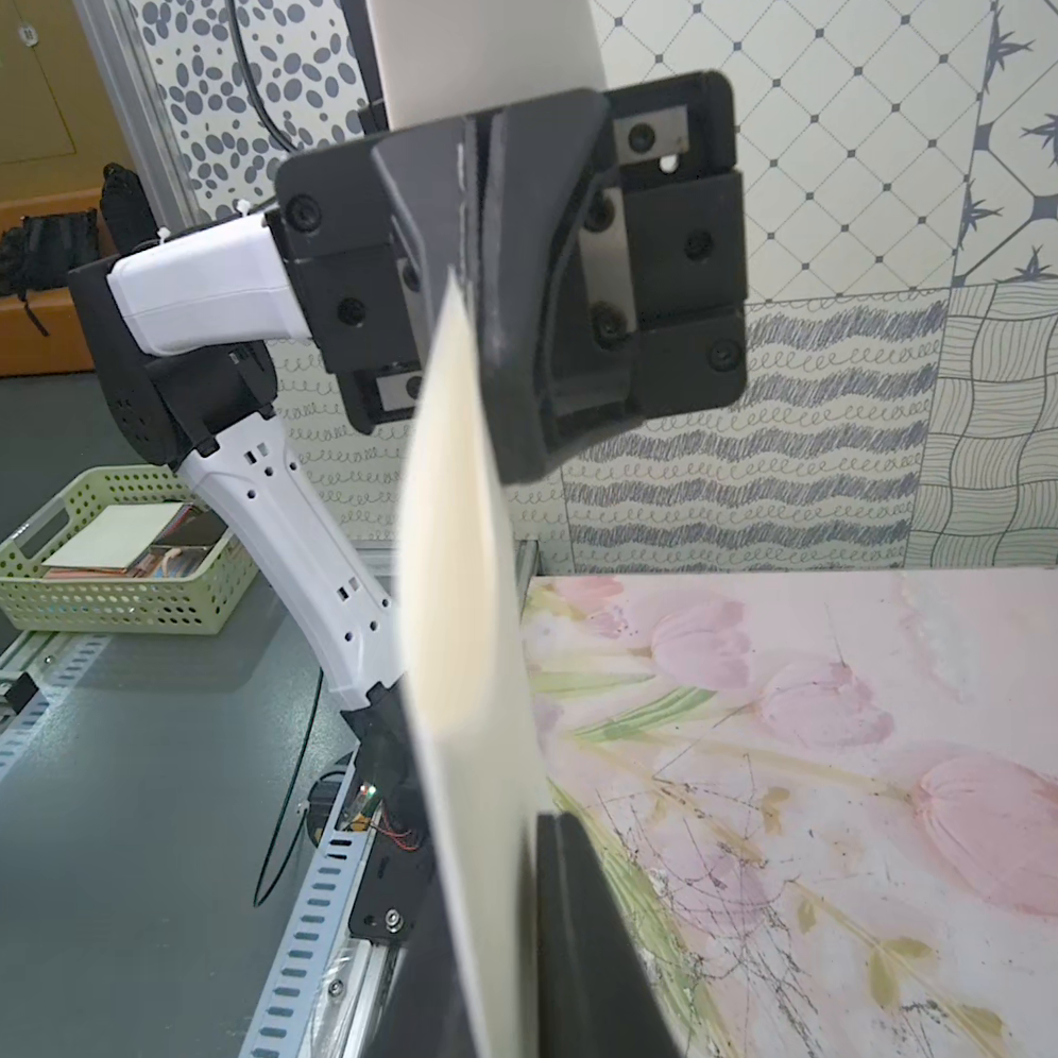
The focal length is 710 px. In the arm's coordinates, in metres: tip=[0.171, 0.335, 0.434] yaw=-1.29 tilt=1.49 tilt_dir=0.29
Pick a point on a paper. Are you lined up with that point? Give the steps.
Paper: at (508, 797)
Where the gripper would land if lowered straight down: (513, 855)
Gap right in the picture ≈ 0.001 m
Gap up in the picture ≈ -0.003 m
Picture right, in the arm's axes = (cos(yaw), sin(yaw)) = (cos(-1.29), sin(-1.29)) = (0.277, -0.961)
Picture up, in the arm's axes = (-sin(yaw), cos(yaw)) = (0.961, 0.277)
Move = gap right × picture right + gap up × picture up = 0.001 × (0.277, -0.961) + (-0.003) × (0.961, 0.277) = (-0.003, -0.002) m
Target = tip + move = (0.171, 0.335) + (-0.003, -0.002) = (0.168, 0.333) m
Length of the move = √((-0.003)² + (-0.002)²) = 0.004 m
Lined up (within 0.02 m)? 0.004 < 0.02, so yes
